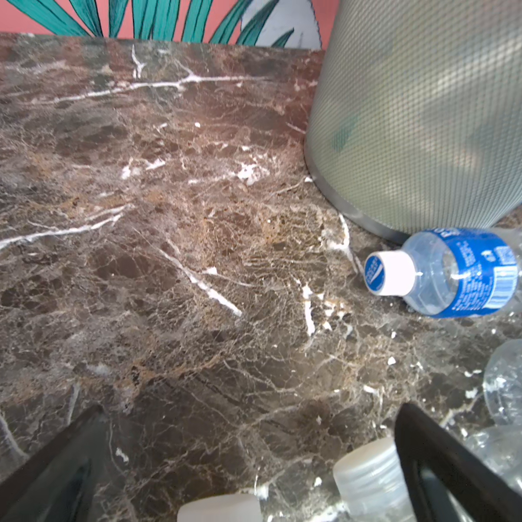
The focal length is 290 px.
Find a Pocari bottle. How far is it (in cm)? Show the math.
Pixel: (458, 272)
Endpoints: (480, 229), (480, 314)
Size in the image = 314 - 229 = 85 px
Real size ≈ 5.7 cm
Distance = focal length × real size / size in the image = 290 × 5.7 / 85 = 19.4 cm
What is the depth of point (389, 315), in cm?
24.0
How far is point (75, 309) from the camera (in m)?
0.21
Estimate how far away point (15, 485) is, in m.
0.06
